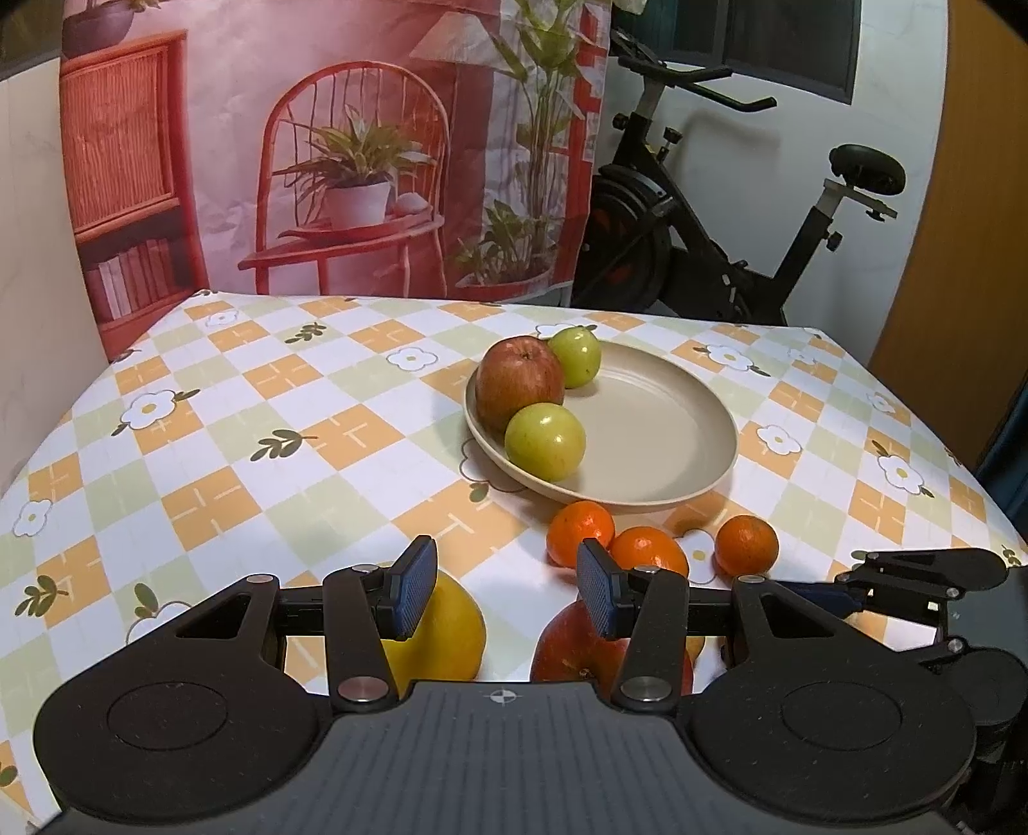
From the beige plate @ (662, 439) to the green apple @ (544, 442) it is 11.5 cm.
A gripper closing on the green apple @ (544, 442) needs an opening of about 4.7 cm.
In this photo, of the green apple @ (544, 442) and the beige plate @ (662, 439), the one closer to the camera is the green apple.
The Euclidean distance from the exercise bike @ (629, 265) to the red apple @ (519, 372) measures 120.7 cm.
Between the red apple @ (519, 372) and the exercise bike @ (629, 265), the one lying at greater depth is the exercise bike.
